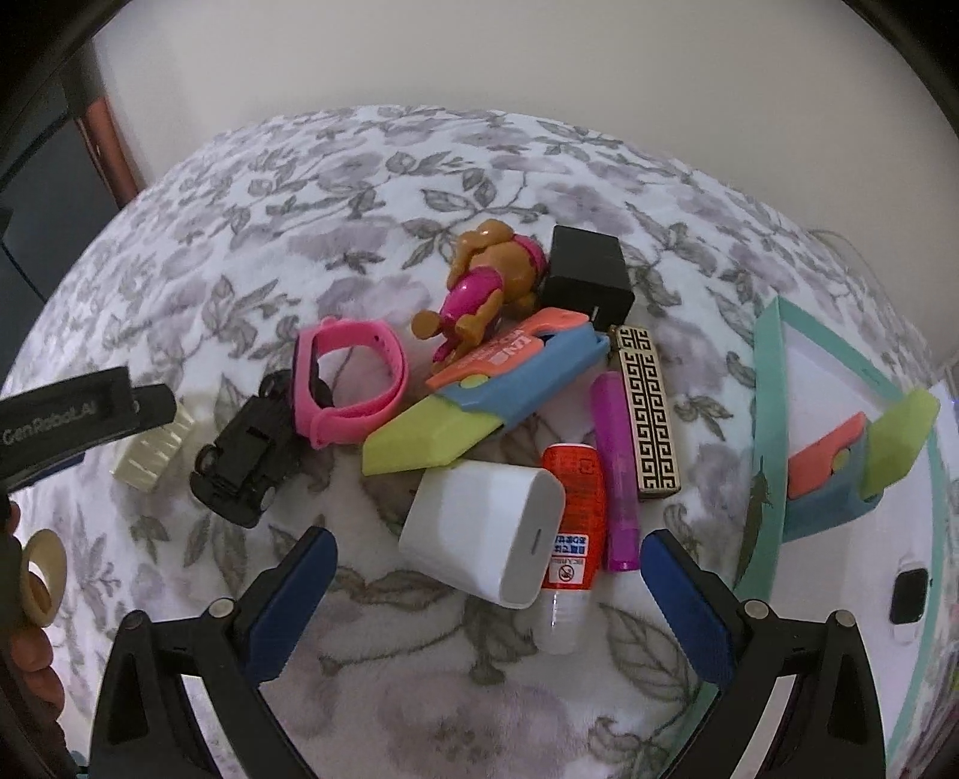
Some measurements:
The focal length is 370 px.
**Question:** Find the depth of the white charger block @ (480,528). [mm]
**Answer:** It's roughly 104 millimeters from the lens.

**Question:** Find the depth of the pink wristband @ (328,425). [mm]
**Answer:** It's roughly 123 millimeters from the lens.

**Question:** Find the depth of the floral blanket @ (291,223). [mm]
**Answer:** It's roughly 221 millimeters from the lens.

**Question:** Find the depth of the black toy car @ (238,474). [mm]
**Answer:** It's roughly 111 millimeters from the lens.

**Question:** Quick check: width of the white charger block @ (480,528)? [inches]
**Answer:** Best guess: 1.9 inches.

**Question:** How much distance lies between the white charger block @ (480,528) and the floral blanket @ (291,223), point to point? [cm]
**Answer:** They're about 26.0 centimeters apart.

